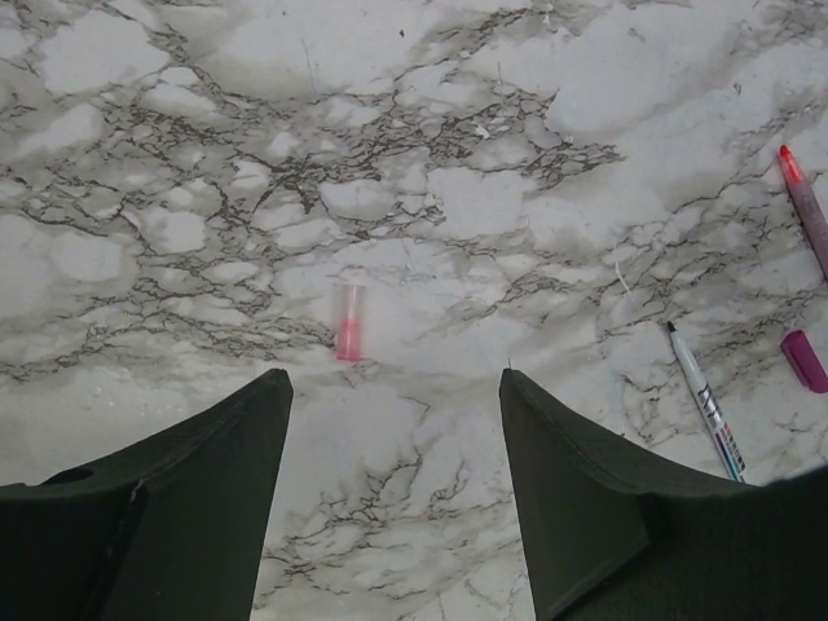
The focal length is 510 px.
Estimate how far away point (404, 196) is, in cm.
28.0
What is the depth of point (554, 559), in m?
0.093
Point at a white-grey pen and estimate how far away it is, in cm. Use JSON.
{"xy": [703, 395], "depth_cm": 30.0}
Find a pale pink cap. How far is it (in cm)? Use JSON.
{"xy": [349, 337], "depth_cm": 26.7}
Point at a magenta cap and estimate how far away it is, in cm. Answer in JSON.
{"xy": [797, 349], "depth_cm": 31.8}
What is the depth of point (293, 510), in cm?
25.4
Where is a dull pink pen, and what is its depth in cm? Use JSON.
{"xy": [800, 190], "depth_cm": 33.0}
